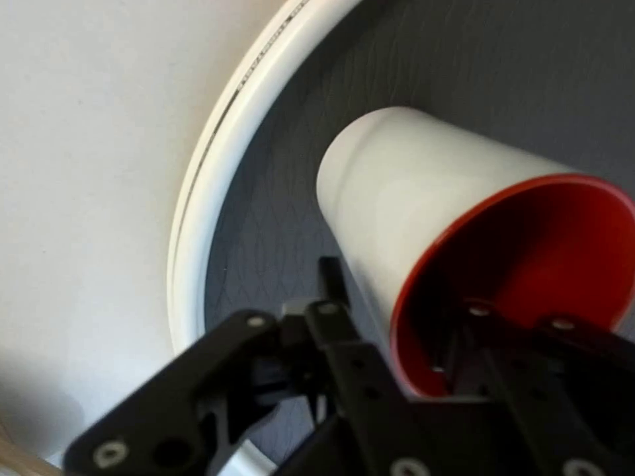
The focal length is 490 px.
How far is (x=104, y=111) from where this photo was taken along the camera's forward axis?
0.213 meters

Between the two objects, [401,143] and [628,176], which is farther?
[628,176]

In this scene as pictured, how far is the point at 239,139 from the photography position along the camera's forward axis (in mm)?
212

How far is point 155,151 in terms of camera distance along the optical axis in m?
0.227

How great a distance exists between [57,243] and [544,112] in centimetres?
25.8

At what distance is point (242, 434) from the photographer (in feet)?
0.376

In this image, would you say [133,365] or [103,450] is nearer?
[103,450]

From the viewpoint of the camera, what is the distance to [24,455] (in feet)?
0.868

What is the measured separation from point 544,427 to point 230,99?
0.180 m

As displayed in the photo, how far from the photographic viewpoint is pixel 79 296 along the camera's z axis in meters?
0.253

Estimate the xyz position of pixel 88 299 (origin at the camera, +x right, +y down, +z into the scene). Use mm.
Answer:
(-124, 33, 255)

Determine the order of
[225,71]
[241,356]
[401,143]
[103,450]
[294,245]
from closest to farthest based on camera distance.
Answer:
[103,450], [241,356], [401,143], [225,71], [294,245]

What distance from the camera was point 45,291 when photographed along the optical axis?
24.6cm

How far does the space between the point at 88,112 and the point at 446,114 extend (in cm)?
16.9

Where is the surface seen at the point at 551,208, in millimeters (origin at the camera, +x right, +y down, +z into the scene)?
(83, -11, 180)

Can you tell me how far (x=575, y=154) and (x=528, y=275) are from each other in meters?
0.121

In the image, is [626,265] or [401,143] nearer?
[626,265]

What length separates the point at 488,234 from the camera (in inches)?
8.26

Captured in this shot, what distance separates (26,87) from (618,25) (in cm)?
27.7

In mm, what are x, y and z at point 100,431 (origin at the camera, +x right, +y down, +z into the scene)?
(-38, 34, 82)

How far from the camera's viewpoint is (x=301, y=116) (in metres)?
0.225

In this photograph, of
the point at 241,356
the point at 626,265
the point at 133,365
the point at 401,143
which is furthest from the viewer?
the point at 133,365
